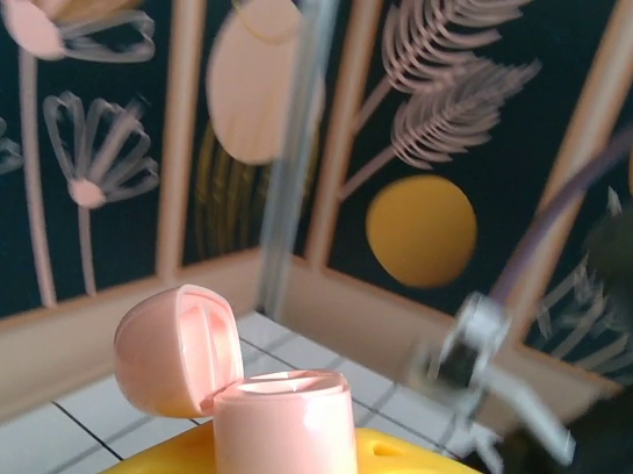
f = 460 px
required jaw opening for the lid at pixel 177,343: 2.4 cm
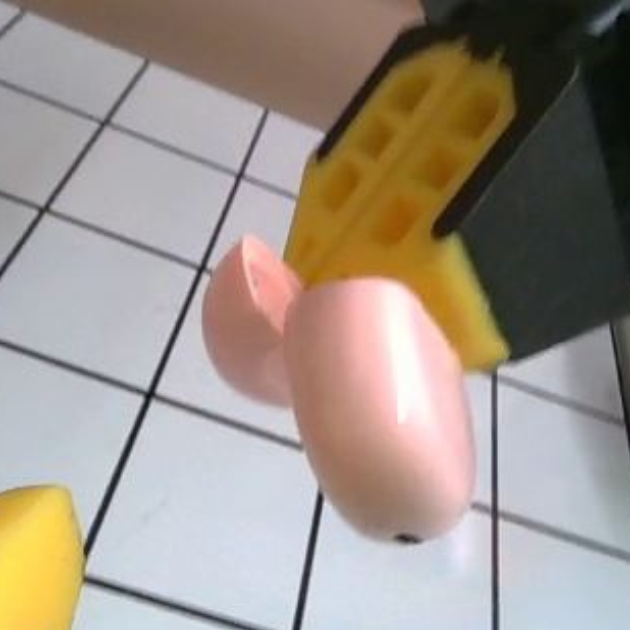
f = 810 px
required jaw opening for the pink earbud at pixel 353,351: 2.5 cm
